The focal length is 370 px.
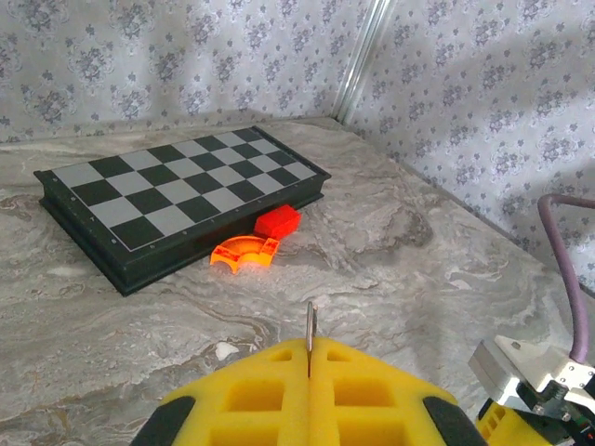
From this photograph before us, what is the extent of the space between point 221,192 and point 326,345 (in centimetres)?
41.1

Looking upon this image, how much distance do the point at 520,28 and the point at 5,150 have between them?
2.829 feet

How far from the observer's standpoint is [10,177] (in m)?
0.445

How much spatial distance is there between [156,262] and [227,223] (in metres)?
0.093

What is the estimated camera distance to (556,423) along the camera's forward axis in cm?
24.0

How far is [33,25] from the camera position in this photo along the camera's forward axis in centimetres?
46.2

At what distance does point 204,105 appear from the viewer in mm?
701

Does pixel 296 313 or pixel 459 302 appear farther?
pixel 459 302

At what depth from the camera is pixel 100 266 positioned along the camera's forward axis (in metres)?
0.374

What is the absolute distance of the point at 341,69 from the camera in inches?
35.40

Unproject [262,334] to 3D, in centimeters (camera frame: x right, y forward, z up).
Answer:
(-4.0, 37.4, -11.4)

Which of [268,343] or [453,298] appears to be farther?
[453,298]

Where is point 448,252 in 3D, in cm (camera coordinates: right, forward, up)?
(24.0, 59.5, -4.7)

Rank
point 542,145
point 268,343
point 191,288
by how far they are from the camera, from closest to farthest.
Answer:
1. point 268,343
2. point 191,288
3. point 542,145

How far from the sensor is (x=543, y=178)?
700 mm

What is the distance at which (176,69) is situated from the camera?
24.44 inches

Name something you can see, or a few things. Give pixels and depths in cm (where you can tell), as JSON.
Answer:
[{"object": "keyring", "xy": [310, 331]}, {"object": "chessboard", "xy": [177, 190], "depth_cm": 45.2}]

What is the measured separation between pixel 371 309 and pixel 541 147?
0.511 meters
